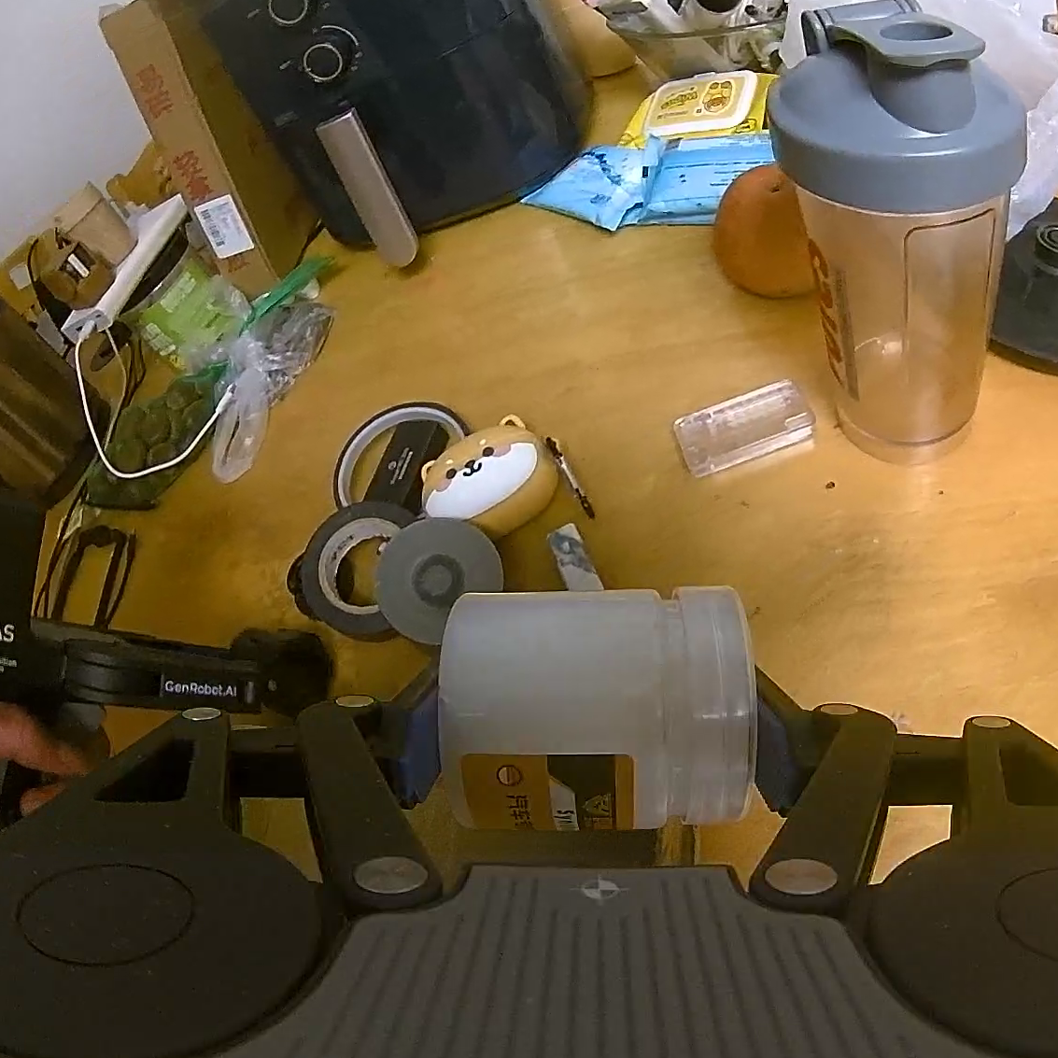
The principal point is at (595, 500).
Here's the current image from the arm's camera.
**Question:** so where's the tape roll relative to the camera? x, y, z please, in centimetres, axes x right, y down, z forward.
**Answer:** [-14.1, 3.7, 37.7]

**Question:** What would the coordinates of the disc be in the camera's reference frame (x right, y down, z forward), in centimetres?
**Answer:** [-6.9, 3.2, 30.2]

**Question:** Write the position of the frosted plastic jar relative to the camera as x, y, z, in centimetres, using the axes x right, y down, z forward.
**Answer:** [-0.1, 3.2, 11.5]

